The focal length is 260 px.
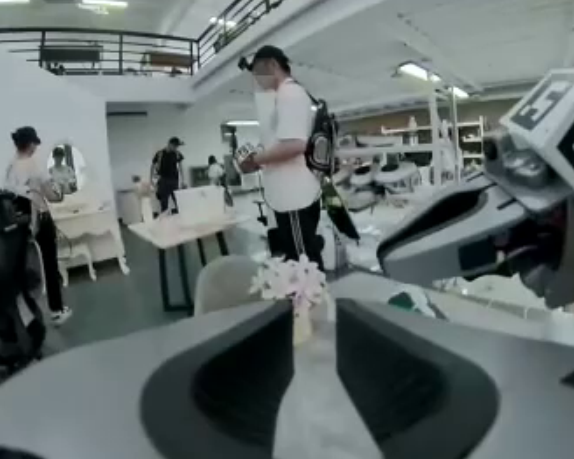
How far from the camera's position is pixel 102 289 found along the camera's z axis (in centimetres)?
261.0

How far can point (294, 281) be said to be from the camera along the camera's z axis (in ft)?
1.983

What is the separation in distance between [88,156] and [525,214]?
3.830 m

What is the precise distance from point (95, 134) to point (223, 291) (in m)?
3.059

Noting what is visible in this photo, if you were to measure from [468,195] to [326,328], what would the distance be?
0.610 meters

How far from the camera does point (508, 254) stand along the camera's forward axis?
124 mm

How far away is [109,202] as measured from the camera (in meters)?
2.990

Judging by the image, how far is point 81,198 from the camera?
2800 millimetres

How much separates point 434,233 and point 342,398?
47.1 centimetres

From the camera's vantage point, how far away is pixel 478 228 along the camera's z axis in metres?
0.124

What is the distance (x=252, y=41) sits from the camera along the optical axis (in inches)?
108.13

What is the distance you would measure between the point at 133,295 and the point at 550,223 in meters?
3.020

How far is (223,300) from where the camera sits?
1074 mm

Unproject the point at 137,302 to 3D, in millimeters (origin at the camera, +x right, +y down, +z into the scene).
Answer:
(-1409, 724, 2401)

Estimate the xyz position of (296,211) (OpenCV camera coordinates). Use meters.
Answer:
(0.053, -0.103, 1.496)

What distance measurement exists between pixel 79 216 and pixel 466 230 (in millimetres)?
3519

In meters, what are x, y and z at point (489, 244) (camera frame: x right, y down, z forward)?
(0.111, 0.013, 0.124)

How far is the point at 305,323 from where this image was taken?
25.45 inches
